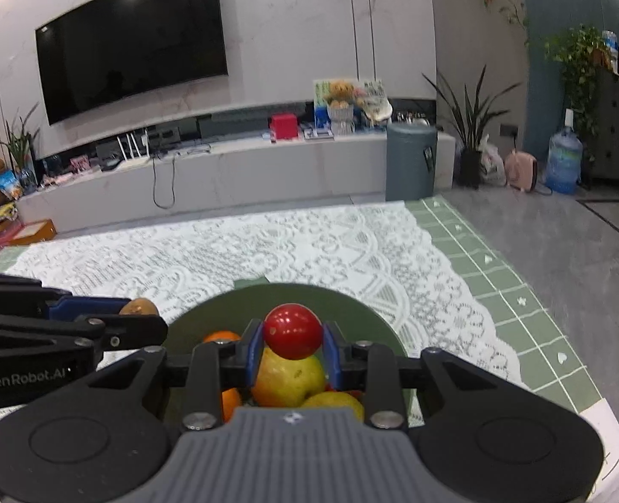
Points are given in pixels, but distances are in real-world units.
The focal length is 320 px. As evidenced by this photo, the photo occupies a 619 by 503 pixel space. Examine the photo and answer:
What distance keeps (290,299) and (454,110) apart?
70.52 inches

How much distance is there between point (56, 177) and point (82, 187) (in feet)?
1.322

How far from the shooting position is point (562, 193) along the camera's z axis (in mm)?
1660

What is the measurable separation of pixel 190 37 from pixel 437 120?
149.8 centimetres

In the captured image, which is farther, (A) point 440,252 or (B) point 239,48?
(B) point 239,48

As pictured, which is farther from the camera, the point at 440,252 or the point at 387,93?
the point at 387,93

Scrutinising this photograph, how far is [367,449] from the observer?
0.047 meters

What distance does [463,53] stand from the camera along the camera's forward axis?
59.01 inches

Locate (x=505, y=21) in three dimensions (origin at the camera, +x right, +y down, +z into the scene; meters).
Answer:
(1.293, -1.481, 1.357)

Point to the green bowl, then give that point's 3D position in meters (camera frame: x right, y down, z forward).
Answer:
(359,311), at (0.041, 0.049, 0.255)

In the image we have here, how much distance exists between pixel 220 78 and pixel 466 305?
168.7 cm

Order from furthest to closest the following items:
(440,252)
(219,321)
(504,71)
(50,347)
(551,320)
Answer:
(504,71) > (440,252) > (551,320) > (219,321) > (50,347)

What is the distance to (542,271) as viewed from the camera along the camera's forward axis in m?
1.039

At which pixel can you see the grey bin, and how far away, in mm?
(411, 160), 1371 mm

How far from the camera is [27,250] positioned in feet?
1.859

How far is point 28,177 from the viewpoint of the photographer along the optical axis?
1490mm

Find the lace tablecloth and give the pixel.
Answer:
[257,247]

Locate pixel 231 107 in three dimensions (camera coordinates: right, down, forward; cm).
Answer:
(-43.2, -80.8, 162.3)

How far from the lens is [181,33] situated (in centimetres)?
128.0

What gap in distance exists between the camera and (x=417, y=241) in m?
0.482
